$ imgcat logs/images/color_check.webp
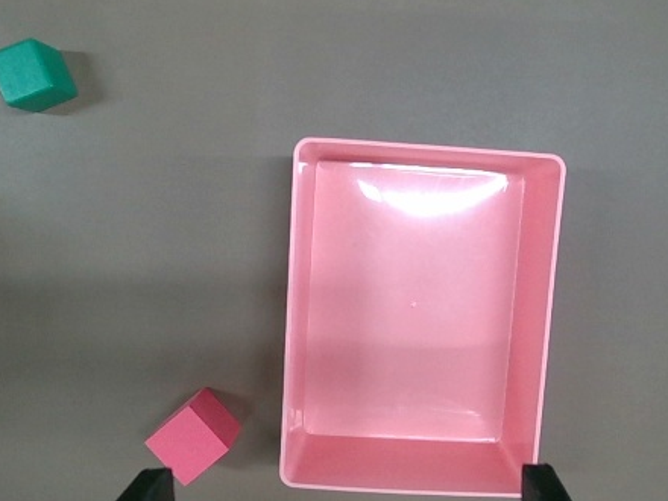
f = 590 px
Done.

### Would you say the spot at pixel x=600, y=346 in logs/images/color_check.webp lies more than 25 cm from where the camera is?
yes

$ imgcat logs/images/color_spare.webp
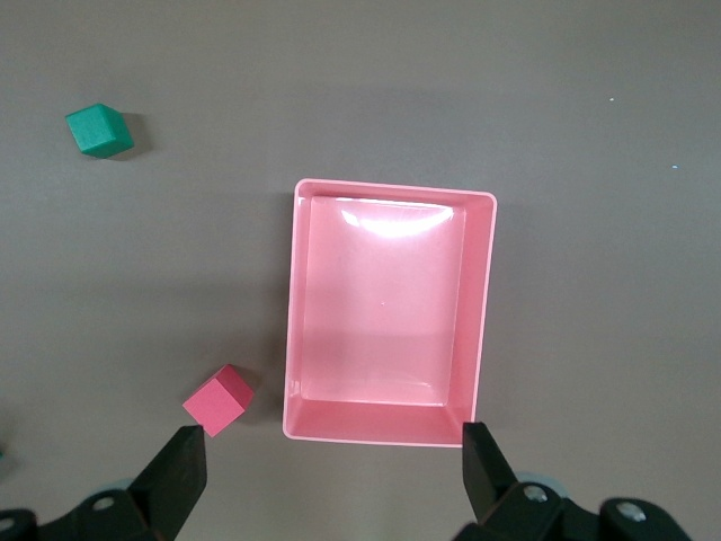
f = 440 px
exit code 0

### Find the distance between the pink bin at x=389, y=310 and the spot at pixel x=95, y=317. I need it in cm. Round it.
Looks like 42 cm.

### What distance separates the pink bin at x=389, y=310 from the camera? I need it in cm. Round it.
63 cm from the camera.

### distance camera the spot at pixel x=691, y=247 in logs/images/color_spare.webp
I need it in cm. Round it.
Close to 62 cm.

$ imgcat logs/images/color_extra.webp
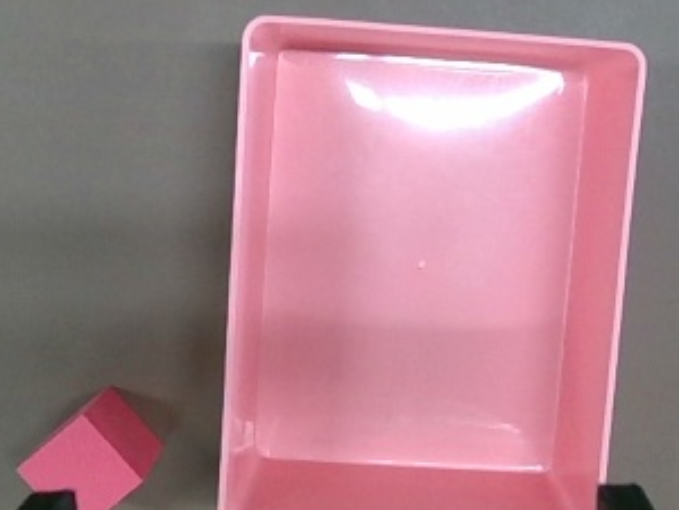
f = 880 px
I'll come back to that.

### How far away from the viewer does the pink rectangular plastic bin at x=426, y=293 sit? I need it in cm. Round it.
The camera is 63 cm from the pink rectangular plastic bin at x=426, y=293.

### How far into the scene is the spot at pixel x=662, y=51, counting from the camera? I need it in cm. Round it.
I'd say 59 cm.

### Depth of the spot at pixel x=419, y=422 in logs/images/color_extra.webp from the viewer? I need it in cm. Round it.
65 cm.

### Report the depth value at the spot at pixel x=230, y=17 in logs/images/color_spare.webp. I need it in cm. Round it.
It's 58 cm away.

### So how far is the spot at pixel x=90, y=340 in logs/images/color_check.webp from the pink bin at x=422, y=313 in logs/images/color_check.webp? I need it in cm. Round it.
Just about 36 cm.

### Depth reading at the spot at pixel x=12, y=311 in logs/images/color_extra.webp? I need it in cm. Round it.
The spot at pixel x=12, y=311 in logs/images/color_extra.webp sits about 65 cm away.

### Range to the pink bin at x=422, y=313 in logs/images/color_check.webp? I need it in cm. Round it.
Roughly 62 cm.

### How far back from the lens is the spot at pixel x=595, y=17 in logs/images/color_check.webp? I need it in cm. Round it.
The depth is 58 cm.

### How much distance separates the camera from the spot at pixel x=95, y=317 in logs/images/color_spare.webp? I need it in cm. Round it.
62 cm from the camera.

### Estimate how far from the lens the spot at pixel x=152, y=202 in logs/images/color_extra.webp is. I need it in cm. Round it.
Close to 63 cm.

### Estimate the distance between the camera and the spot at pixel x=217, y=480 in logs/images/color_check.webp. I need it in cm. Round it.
Roughly 65 cm.

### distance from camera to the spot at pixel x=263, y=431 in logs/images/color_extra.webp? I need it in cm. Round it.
Somewhere near 65 cm.

